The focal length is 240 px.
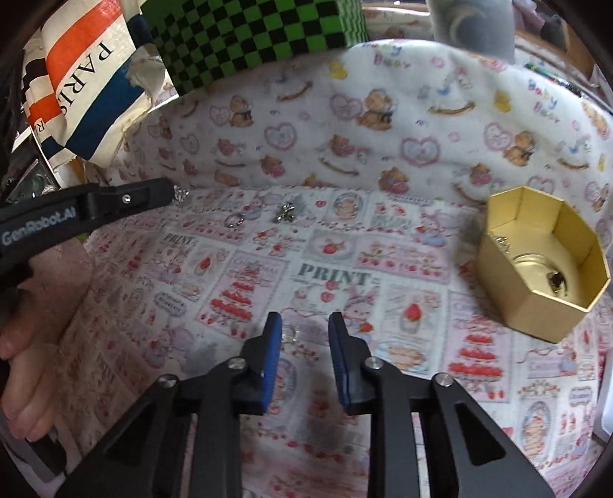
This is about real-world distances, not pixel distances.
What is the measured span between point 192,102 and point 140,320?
23.2cm

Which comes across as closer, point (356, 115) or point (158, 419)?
point (158, 419)

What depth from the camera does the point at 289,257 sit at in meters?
0.186

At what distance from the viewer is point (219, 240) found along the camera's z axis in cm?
21.5

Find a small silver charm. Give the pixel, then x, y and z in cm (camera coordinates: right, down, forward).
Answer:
(287, 212), at (-1.7, -4.4, 22.3)

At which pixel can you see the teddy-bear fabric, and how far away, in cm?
(383,114), 15.4 cm

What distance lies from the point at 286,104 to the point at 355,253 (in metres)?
0.145

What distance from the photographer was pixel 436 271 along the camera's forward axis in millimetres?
149

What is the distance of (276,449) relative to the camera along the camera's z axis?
0.096 m

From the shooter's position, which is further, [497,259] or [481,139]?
[481,139]

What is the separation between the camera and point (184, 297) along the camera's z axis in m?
0.180

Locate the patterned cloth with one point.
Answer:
[345, 276]

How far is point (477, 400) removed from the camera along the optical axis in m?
0.087

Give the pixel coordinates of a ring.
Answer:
(233, 220)

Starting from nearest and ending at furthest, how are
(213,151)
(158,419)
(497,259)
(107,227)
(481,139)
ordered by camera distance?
1. (158,419)
2. (497,259)
3. (481,139)
4. (213,151)
5. (107,227)

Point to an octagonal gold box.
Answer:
(536, 305)

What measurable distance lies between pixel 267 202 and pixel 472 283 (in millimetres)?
205

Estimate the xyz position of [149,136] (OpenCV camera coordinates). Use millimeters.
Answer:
(-224, -176, 251)

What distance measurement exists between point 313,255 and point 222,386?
0.131 metres

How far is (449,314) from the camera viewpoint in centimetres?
12.6

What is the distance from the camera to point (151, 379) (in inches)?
5.22

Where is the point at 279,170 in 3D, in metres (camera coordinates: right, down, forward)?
(-0.027, -0.096, 0.243)
